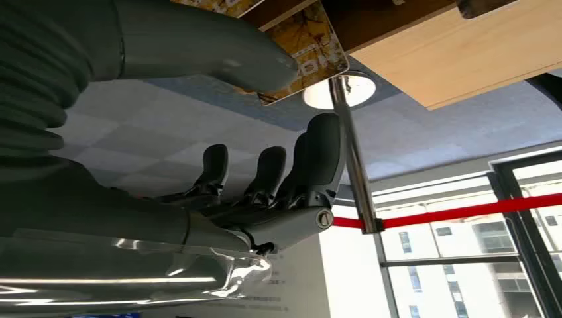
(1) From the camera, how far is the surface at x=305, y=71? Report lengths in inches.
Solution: Estimated at 6.4 inches.
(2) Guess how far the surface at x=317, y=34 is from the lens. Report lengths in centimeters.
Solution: That's 15.7 centimeters.
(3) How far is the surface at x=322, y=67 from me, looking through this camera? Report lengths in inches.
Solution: Approximately 6.2 inches.
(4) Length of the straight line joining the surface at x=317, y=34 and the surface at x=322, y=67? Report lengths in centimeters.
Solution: It comes to 1.9 centimeters.
